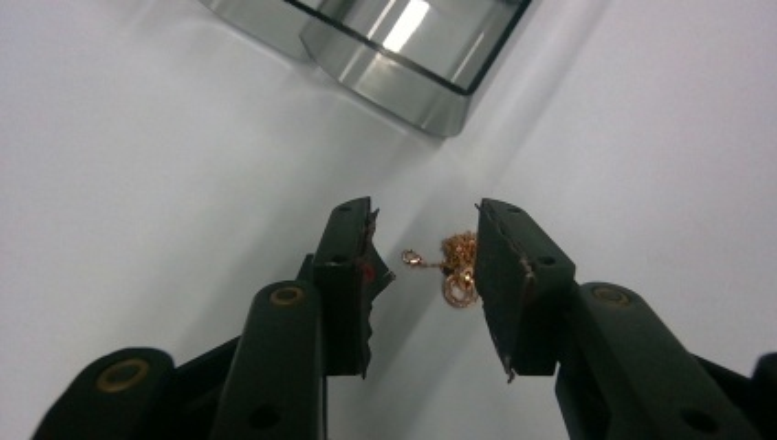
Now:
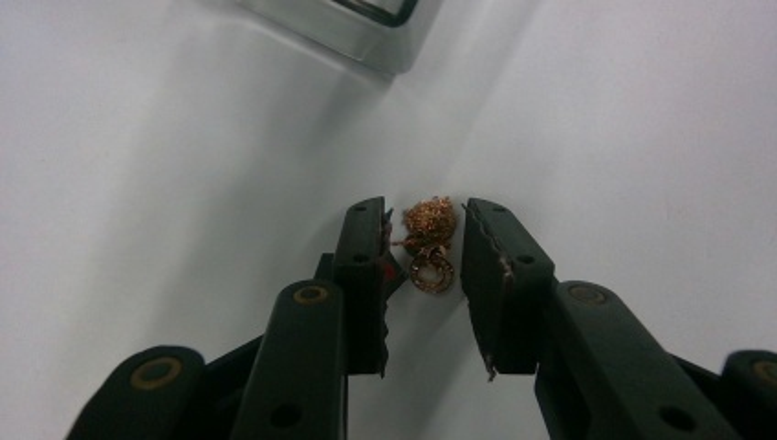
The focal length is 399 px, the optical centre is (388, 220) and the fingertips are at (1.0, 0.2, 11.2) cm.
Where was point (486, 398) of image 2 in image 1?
[507, 408]
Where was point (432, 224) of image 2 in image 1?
[466, 250]
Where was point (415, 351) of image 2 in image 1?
[444, 364]
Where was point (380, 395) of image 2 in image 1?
[390, 406]
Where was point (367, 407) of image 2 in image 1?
[374, 418]
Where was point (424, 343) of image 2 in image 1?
[451, 354]
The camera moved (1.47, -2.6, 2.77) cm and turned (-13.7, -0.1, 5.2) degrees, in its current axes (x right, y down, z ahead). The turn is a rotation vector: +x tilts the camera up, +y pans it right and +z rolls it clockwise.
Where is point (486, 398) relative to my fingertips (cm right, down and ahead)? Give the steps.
Same point in image 1: (507, 408)
Lens distortion: small
Corrected for the turn = (507, 408) rotated by (13.7, 0.1, -5.2) degrees = (510, 291)
Parallax in y = 291 - 398 = -107 px
Pixels from centre = 291 - 220 = 71 px
Depth = (focal length * move down - pixels from centre * move ahead) / parallax = (399 * (-2.6) - 71 * 2.77) / (-107) = (-1037.4 - 196.67) / (-107) = -1234.07 / (-107) = 11.5 cm
Right of the camera = (x - centre x) * depth / focal length = (486 - 388) * 11.5 / 399 = 2.8 cm
Down from the camera = (y - centre y) * depth / focal length = (398 - 220) * 11.5 / 399 = 5.1 cm
From the fingertips = (right, down, depth) - fingertips = (2.8, 5.1, 11.5) - (1.0, 0.2, 11.2) = (1.8, 4.9, 0.3) cm
Between the fingers? no
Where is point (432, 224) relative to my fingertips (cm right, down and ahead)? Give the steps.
Same point in image 1: (466, 250)
Lens distortion: small
Corrected for the turn = (466, 250) rotated by (13.7, 0.1, -5.2) degrees = (466, 147)
Parallax in y = 147 - 224 = -77 px
Pixels from centre = 147 - 220 = -73 px
Depth = (focal length * move down - pixels from centre * move ahead) / parallax = (399 * (-2.6) - (-73) * 2.77) / (-77) = (-1037.4 - (-202.21)) / (-77) = -835.19 / (-77) = 10.8 cm
Right of the camera = (x - centre x) * depth / focal length = (432 - 388) * 10.8 / 399 = 1.2 cm
Down from the camera = (y - centre y) * depth / focal length = (224 - 220) * 10.8 / 399 = 0.1 cm
From the fingertips = (right, down, depth) - fingertips = (1.2, 0.1, 10.8) - (1.0, 0.2, 11.2) = (0.2, -0.1, -0.4) cm
Between the fingers? yes
